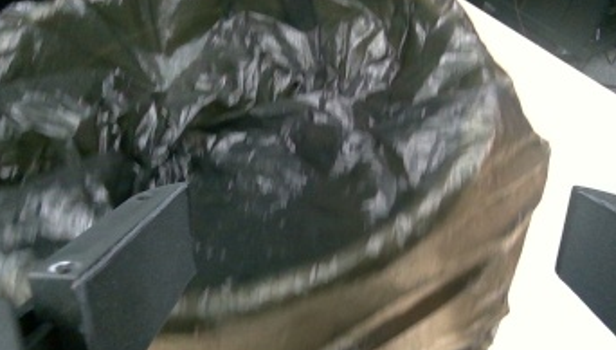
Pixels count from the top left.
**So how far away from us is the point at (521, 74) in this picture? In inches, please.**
17.8in

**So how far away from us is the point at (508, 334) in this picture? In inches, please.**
10.8in

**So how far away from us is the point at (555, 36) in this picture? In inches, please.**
58.5in

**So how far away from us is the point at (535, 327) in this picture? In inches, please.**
10.8in

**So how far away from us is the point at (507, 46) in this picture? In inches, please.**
19.2in

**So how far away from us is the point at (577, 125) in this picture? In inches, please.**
15.7in

